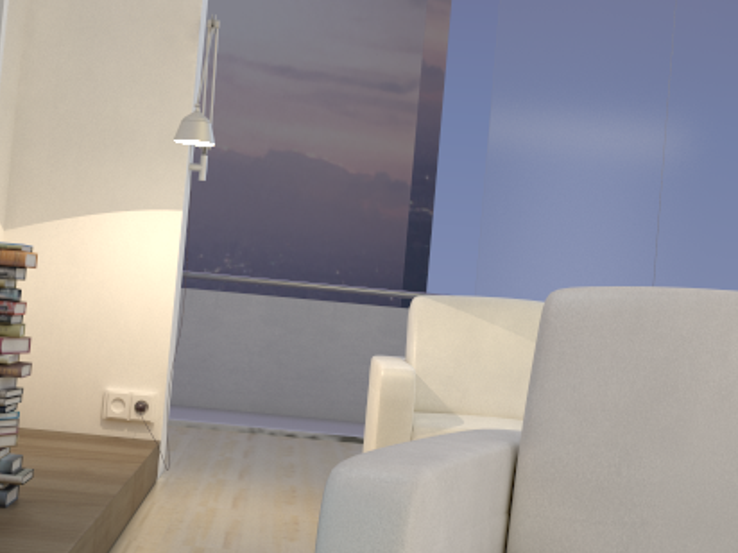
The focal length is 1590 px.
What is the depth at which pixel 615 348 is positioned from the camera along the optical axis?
265 centimetres

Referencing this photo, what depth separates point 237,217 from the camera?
14.6 meters

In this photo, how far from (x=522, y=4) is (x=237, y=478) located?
365 cm

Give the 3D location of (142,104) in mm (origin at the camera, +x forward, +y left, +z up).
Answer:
(6346, 915, 694)

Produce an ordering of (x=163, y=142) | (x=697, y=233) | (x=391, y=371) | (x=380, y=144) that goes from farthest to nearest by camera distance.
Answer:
(x=380, y=144)
(x=697, y=233)
(x=163, y=142)
(x=391, y=371)

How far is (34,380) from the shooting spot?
6.31 metres

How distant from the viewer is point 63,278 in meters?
6.32

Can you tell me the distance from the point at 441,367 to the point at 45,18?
6.98 ft

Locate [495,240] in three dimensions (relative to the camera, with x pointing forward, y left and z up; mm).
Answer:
(9040, -709, 205)

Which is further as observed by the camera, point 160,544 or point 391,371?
point 391,371

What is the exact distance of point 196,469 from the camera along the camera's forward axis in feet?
22.6

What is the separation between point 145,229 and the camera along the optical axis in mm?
6340

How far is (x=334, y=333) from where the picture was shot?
1009cm

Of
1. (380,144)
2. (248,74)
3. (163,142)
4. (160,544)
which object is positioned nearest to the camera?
(160,544)

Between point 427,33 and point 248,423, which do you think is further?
point 427,33

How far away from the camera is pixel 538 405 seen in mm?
2641

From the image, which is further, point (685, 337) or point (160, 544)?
point (160, 544)

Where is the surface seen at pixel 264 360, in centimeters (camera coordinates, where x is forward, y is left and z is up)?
(1006, 67, -53)

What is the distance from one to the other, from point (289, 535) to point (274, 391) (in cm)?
482

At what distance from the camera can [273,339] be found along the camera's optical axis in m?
10.1

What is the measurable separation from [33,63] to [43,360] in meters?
1.20

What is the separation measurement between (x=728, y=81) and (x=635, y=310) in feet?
22.1

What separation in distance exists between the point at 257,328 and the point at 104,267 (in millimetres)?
3760
